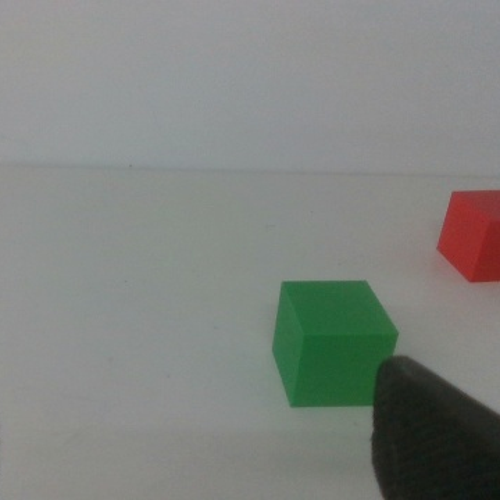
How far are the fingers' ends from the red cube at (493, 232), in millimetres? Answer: 412 mm
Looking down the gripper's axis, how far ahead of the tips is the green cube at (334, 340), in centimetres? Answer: 19.1 cm
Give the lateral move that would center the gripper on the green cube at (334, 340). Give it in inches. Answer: right by 3.3 in
